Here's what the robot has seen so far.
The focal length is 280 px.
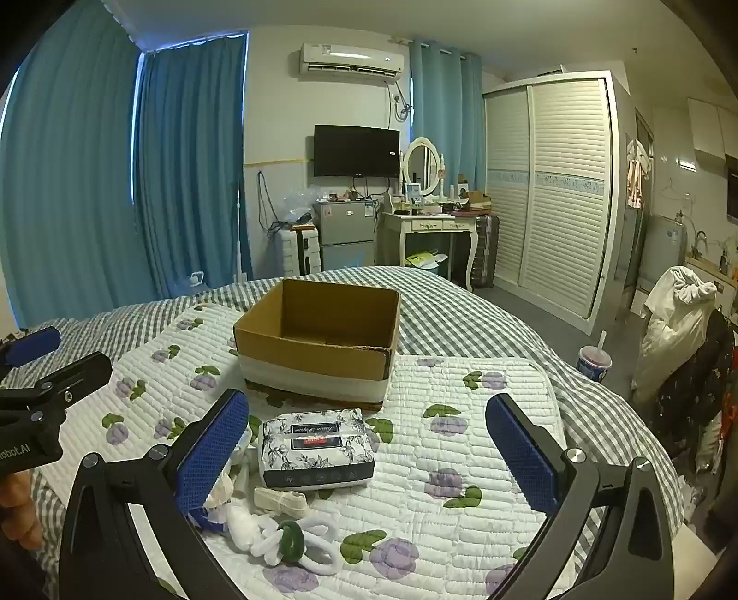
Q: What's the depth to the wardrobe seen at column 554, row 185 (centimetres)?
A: 178.2
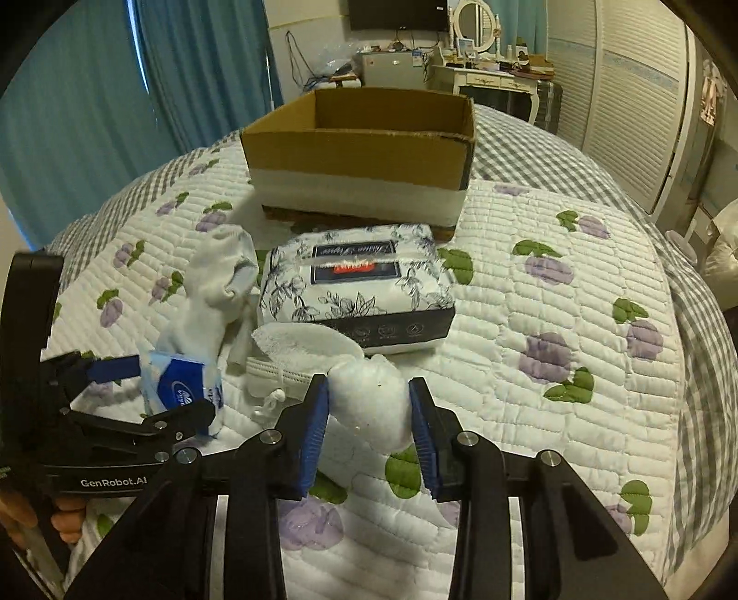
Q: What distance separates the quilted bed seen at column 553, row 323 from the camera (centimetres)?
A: 18.9
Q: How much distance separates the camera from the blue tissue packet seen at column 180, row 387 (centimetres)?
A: 15.8
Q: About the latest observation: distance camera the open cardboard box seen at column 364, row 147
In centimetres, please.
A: 20.4
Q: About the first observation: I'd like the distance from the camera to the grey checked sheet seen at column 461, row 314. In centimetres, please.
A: 58.9
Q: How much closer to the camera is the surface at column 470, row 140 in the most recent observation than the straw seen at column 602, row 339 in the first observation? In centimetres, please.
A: 30.6
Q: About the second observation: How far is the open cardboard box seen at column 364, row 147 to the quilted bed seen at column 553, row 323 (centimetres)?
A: 20.5
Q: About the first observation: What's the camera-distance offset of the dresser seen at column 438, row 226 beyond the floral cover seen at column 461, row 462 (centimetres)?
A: 187.8
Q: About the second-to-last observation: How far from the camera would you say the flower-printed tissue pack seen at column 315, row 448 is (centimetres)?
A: 25.7
